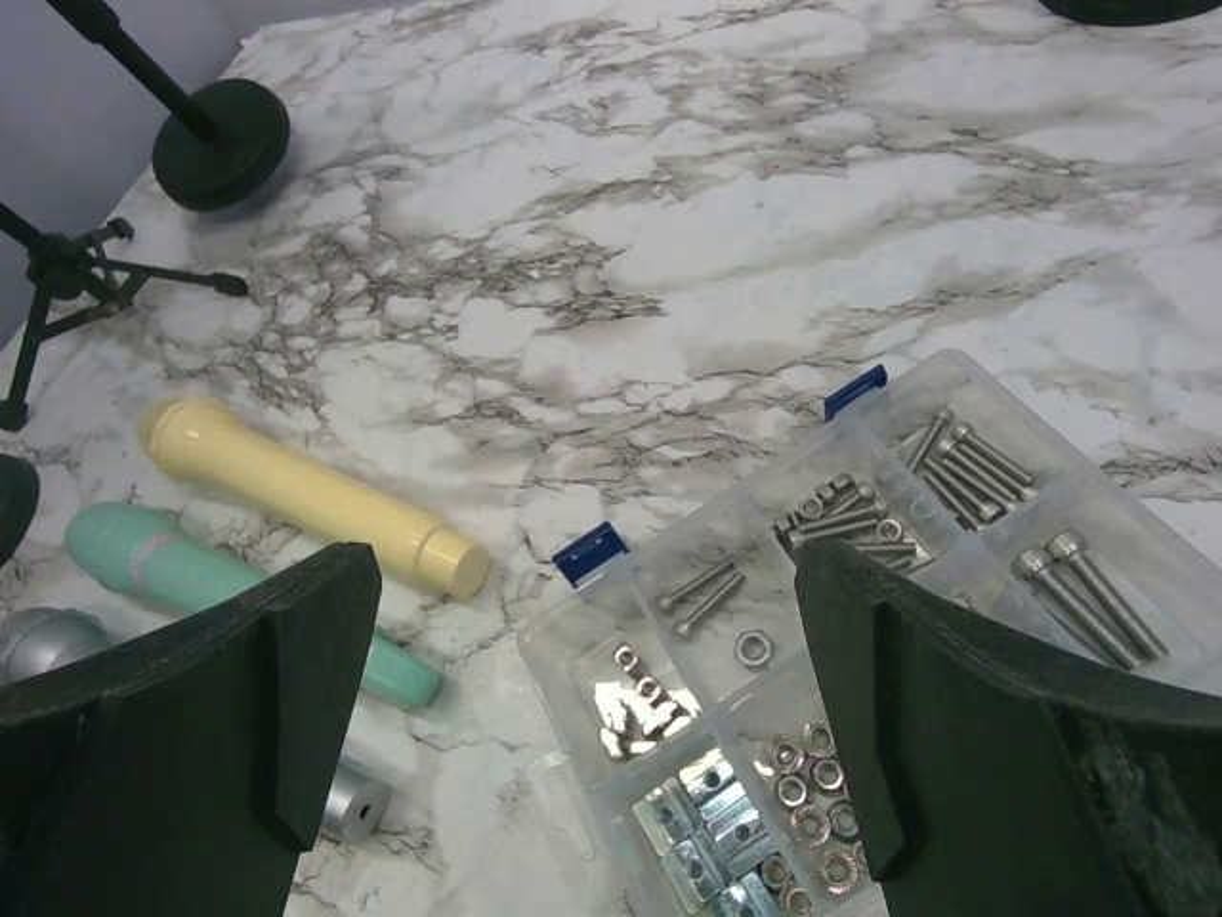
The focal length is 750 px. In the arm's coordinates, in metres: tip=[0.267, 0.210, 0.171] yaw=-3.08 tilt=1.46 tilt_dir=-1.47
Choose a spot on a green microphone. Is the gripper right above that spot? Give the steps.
Green microphone: pixel (134, 549)
Where the gripper would land: (728, 728)
Gap right in the image ≈ -0.281 m
Gap up in the image ≈ 0.103 m
Image right, in the arm's axes = (cos(yaw), sin(yaw)) = (cos(-3.08), sin(-3.08)) = (-0.998, -0.062)
Image up, in the arm's axes = (-sin(yaw), cos(yaw)) = (0.062, -0.998)
Move = gap right * image right + gap up * image up = -0.281 * (-0.998, -0.062) + 0.103 * (0.062, -0.998) = (0.287, -0.085) m
Goal = tip + move = (0.267, 0.210) + (0.287, -0.085) = (0.554, 0.125) m
Distance to move = sqrt(0.287^2 + (-0.085)^2) = 0.299 m
Lined up (within 0.02 m)? 0.299 >= 0.02, so no
